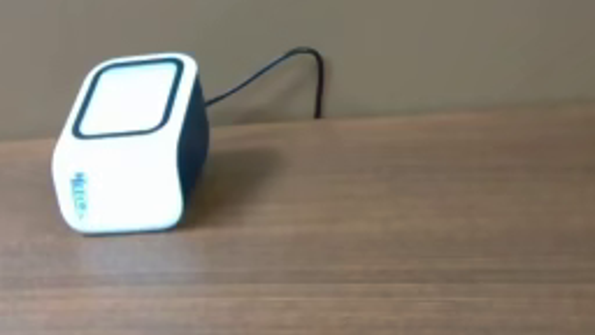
What is the distance between the camera and the spot at (558,243)? Roughly is fine. -> Approximately 17 in.
Range to the spot at (528,91)? Roughly is fine. -> Approximately 24 in.
Find out if the spot at (175,136) is farther than 50 in from the camera
Answer yes or no. -> No.
Please tell me the depth of the spot at (542,56) as seen from the camera. Roughly is fine. -> Approximately 23 in.
How far into the scene is the spot at (170,229), counting from the camera? Roughly is fine. -> Approximately 21 in.
what depth is the spot at (572,184) at
Roughly is fine. -> Approximately 19 in.
What distance is there between the spot at (175,136) and the spot at (528,91)? Roughly is fine. -> Approximately 11 in.
Length of the straight line joining the spot at (572,184) and the spot at (542,56)? Roughly is fine. -> Approximately 6 in.
